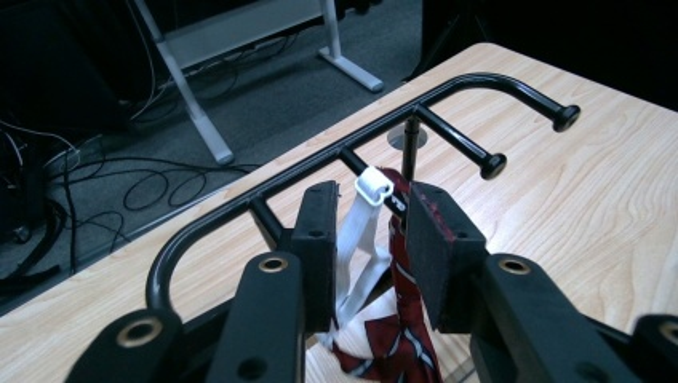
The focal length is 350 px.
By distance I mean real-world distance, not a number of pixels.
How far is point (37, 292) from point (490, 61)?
1445 mm

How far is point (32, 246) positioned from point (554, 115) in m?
1.628

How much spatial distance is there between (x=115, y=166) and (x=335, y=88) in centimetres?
101.9

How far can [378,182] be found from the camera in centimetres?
12.6

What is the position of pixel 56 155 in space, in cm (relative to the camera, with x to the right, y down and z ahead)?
(-126.2, -16.3, 153.7)

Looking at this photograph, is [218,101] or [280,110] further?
[218,101]

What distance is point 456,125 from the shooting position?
1.420 ft

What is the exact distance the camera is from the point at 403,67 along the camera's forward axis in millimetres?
1691

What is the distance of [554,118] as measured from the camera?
0.513 feet

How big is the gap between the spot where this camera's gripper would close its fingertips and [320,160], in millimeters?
47

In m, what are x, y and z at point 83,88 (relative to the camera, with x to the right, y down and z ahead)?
(-0.928, -0.376, 1.250)

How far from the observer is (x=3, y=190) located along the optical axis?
1241mm

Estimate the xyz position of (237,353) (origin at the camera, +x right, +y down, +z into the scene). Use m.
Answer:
(-0.014, 0.023, 0.049)

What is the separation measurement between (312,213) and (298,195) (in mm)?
308

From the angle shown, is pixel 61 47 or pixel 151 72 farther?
pixel 151 72

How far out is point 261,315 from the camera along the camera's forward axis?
5.6 cm

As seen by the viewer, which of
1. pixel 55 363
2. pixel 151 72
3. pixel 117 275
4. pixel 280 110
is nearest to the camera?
pixel 55 363

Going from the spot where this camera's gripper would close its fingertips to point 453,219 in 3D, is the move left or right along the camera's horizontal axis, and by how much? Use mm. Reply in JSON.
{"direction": "right", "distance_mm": 17}

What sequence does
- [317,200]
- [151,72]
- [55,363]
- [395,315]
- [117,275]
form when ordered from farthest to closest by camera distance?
[151,72]
[117,275]
[55,363]
[395,315]
[317,200]

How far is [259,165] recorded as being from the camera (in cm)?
137.0

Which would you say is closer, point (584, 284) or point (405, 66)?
point (584, 284)

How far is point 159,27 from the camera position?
53.77 inches

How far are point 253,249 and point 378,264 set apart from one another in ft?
0.666

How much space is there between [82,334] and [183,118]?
58.44 inches

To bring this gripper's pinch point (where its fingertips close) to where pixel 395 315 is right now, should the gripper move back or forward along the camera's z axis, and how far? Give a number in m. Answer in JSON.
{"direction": "forward", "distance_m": 0.165}

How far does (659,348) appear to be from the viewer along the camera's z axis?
5.1 cm

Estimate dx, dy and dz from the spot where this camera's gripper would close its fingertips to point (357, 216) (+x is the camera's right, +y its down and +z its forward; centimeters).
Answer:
(-0.2, 0.2, 2.7)
